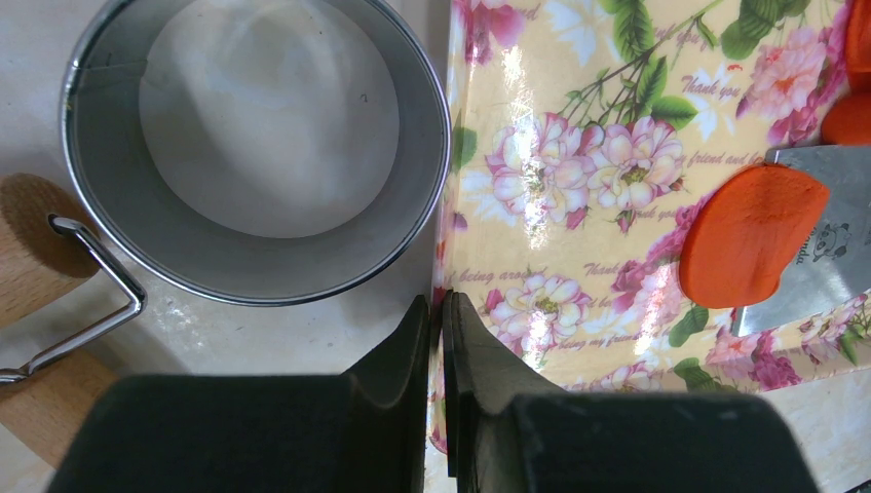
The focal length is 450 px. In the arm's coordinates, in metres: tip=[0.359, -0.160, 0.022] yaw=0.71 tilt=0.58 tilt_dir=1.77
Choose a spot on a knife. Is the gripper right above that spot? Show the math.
Knife: pixel (827, 274)
Where the gripper would land: (442, 304)
Gap right in the image ≈ 0.191 m
Gap up in the image ≈ -0.015 m (measured parallel to the ground, though from here the point appears above the landing spot)
Image right, in the arm's axes = (cos(yaw), sin(yaw)) = (cos(0.71), sin(0.71)) = (0.758, 0.652)
Image up, in the arm's axes = (-sin(yaw), cos(yaw)) = (-0.652, 0.758)
Move = gap right × image right + gap up × image up = 0.191 × (0.758, 0.652) + (-0.015) × (-0.652, 0.758) = (0.155, 0.113) m
Target = tip + move = (0.359, -0.160) + (0.155, 0.113) = (0.514, -0.047) m
Length of the move = √(0.155² + 0.113²) = 0.192 m
Lined up (within 0.02 m)? 0.192 ≥ 0.02, so no
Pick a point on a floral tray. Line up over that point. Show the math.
Floral tray: pixel (621, 98)
Where the gripper would land: (442, 304)
Gap right in the image ≈ 0.060 m
Gap up in the image ≈ 0.066 m
Image right, in the arm's axes = (cos(yaw), sin(yaw)) = (cos(0.71), sin(0.71)) = (0.758, 0.652)
Image up, in the arm's axes = (-sin(yaw), cos(yaw)) = (-0.652, 0.758)
Move = gap right × image right + gap up × image up = 0.060 × (0.758, 0.652) + 0.066 × (-0.652, 0.758) = (0.002, 0.089) m
Target = tip + move = (0.359, -0.160) + (0.002, 0.089) = (0.361, -0.071) m
Length of the move = √(0.002² + 0.089²) = 0.089 m
Lined up to begin with (within 0.02 m)? 0.089 ≥ 0.02, so no
